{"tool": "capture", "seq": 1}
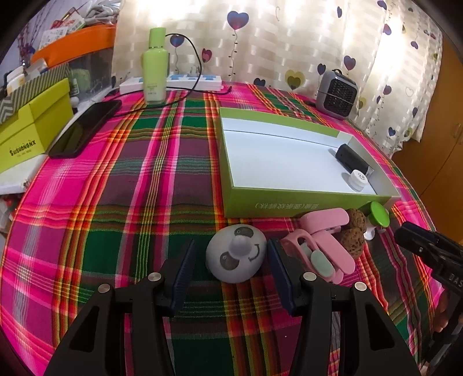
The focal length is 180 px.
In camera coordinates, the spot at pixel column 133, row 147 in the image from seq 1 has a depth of 18.9cm.
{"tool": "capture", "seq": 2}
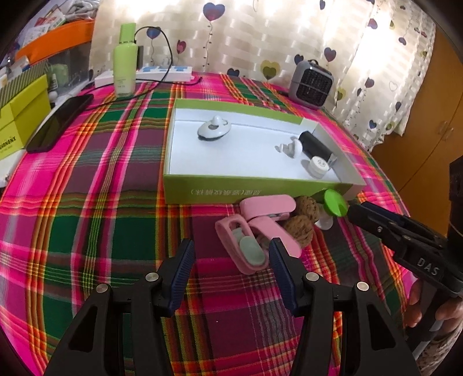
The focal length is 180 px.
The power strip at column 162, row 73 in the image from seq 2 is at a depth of 31.1cm.
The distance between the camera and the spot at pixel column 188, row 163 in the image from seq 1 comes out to 18.1cm.
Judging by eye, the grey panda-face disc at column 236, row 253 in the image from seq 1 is 10.2cm from the camera.
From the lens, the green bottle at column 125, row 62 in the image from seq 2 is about 20.5cm away.
